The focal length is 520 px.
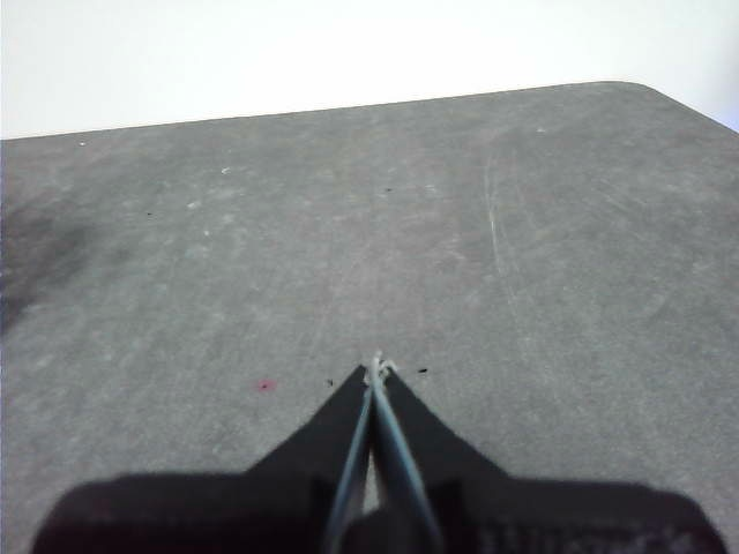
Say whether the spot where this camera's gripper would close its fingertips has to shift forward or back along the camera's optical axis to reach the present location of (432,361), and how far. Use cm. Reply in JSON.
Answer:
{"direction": "forward", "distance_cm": 16.3}

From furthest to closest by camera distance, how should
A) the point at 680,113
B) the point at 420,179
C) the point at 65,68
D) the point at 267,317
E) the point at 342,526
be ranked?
1. the point at 65,68
2. the point at 680,113
3. the point at 420,179
4. the point at 267,317
5. the point at 342,526

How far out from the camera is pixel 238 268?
1.294 ft

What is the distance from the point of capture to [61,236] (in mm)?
458

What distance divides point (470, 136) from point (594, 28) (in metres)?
0.269

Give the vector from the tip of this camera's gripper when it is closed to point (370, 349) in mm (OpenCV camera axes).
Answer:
(-5, 18, 176)

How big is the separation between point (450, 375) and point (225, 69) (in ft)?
1.864

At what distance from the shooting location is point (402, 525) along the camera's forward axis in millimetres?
91

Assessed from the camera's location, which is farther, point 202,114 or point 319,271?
point 202,114

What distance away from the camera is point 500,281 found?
35.7 centimetres

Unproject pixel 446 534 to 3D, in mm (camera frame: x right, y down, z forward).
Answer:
(8, 32, 65)

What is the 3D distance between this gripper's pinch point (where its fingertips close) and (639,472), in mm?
164

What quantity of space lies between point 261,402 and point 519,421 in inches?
5.29

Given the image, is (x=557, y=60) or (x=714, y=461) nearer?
(x=714, y=461)

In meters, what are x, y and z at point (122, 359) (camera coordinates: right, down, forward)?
(-0.155, 0.051, 0.316)

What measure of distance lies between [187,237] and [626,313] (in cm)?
34.0

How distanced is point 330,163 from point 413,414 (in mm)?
484

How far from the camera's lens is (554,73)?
72.3 centimetres

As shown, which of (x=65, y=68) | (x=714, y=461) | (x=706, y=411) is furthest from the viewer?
(x=65, y=68)

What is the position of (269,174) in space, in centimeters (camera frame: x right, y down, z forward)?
(-11.3, -10.5, 54.1)

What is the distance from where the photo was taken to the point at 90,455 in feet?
0.849

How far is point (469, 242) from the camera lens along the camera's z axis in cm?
40.3

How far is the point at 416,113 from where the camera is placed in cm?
68.0

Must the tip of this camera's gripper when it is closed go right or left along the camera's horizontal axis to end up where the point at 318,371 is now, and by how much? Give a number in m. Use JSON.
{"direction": "left", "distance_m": 0.034}

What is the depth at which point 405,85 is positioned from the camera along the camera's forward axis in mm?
718

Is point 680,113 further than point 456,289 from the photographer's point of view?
Yes

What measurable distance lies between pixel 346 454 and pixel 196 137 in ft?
2.109
